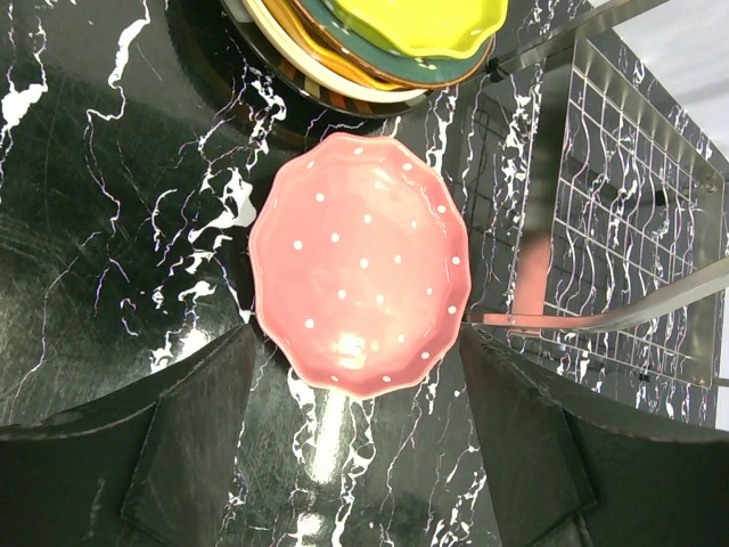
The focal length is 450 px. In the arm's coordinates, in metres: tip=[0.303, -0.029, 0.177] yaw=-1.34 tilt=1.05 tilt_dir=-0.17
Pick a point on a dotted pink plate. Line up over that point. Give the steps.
Dotted pink plate: at (362, 264)
Going straight down, the gripper lands at: (216, 319)
Error right in the image: about 0.107 m
Error up in the image: about 0.041 m
Image right, in the arm's axes = (cos(yaw), sin(yaw)) = (cos(-1.34), sin(-1.34)) = (0.229, -0.973)
Image up, in the arm's axes = (-sin(yaw), cos(yaw)) = (0.973, 0.229)
Move = error right * image right + error up * image up = 0.107 * (0.229, -0.973) + 0.041 * (0.973, 0.229) = (0.064, -0.095) m
Target = tip + move = (0.303, -0.029) + (0.064, -0.095) = (0.367, -0.124) m
Length of the move = sqrt(0.064^2 + (-0.095)^2) = 0.115 m
Lined up to begin with (within 0.02 m)? 0.115 >= 0.02, so no
